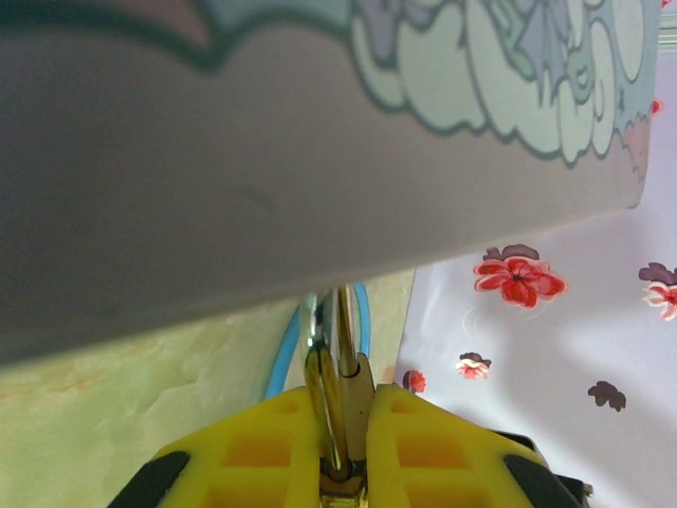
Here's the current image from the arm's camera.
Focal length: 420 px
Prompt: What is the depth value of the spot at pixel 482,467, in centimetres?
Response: 6.1 cm

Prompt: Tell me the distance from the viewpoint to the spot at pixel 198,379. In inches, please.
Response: 6.8 in

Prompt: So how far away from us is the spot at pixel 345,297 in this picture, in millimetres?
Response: 75 mm

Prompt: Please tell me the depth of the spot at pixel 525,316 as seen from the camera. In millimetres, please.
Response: 576 mm

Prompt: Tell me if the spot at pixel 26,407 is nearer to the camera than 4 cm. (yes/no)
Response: no

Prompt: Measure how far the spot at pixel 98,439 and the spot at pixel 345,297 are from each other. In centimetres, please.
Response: 10.8 cm

